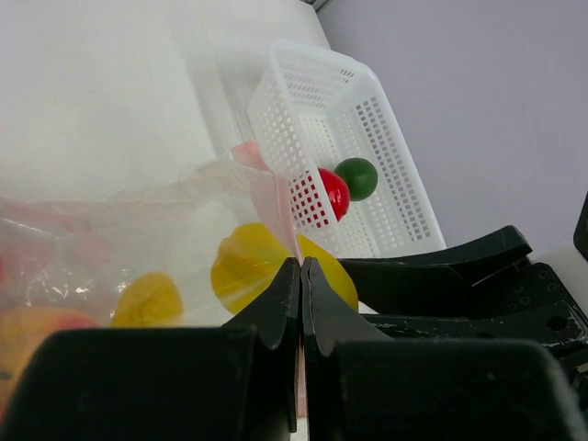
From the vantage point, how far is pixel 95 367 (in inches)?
1.25

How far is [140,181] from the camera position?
1.179 feet

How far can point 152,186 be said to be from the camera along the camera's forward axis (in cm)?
36.7

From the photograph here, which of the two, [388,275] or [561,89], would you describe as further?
[561,89]

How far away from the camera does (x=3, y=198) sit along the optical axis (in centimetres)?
27.6

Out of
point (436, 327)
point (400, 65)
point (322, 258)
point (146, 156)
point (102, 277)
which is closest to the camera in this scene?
point (436, 327)

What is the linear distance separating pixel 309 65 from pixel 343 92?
0.12m

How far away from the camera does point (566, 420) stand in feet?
0.10

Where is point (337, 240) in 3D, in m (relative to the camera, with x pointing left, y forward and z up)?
(-0.042, 0.385, -0.020)

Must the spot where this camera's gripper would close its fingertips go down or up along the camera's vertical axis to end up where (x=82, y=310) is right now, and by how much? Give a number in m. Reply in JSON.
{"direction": "down", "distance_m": 0.052}

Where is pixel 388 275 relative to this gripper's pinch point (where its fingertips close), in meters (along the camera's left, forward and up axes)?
(-0.056, 0.079, -0.015)

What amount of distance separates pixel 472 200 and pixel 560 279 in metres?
0.51

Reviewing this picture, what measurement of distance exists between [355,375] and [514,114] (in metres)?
0.70

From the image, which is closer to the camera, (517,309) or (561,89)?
(517,309)

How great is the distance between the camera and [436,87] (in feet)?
2.20

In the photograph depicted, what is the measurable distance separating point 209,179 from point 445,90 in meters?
0.49

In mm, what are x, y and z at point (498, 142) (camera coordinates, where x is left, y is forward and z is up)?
(-352, 628, 138)

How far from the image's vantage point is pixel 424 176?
28.39 inches

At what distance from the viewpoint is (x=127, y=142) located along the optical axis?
0.36 meters

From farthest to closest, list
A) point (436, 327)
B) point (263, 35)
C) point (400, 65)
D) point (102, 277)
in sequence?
point (400, 65), point (263, 35), point (102, 277), point (436, 327)

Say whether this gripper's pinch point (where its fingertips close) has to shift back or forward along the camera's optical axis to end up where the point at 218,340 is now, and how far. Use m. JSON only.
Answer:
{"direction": "back", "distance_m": 0.115}

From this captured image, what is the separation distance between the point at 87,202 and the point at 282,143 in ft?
0.71

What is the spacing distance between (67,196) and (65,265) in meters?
0.06

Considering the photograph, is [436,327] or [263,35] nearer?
[436,327]

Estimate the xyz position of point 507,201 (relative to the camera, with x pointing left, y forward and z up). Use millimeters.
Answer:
(-374, 638, 35)

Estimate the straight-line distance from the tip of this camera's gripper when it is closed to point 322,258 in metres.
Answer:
0.06

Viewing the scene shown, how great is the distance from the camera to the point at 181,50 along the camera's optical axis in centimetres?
45.4
